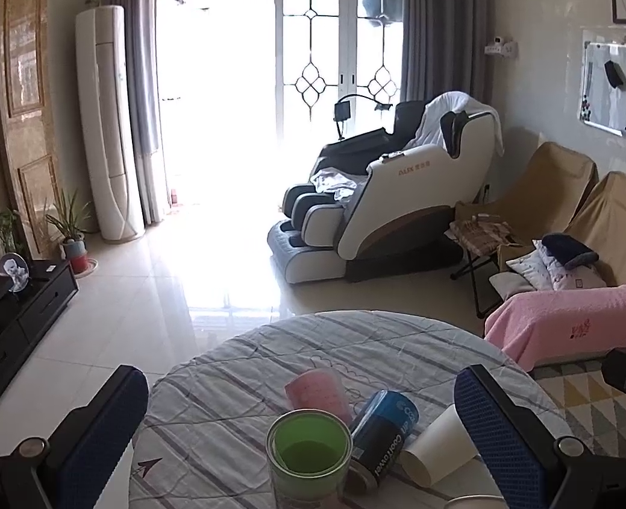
<question>The spot at (210, 310) vs the spot at (229, 34), which is nearer the lens? Answer in a sentence.</question>
<answer>Between the spot at (210, 310) and the spot at (229, 34), the one that comes first in depth is the spot at (210, 310).</answer>
<question>Compare the depth of the spot at (359, 294) and the spot at (575, 252). Which is farther? Answer in a sentence.</question>
<answer>Between the spot at (359, 294) and the spot at (575, 252), the more distant from the lens is the spot at (359, 294).</answer>
<question>For this image, determine the depth of the spot at (237, 258). (in m) Answer in a sentence.</question>
<answer>Along the camera's viewing axis, the spot at (237, 258) is 2.31 m out.</answer>
<question>Estimate how far from the lens the spot at (206, 473) is. (in m) Answer in a sentence.</question>
<answer>Looking through the camera, the spot at (206, 473) is about 0.35 m away.</answer>
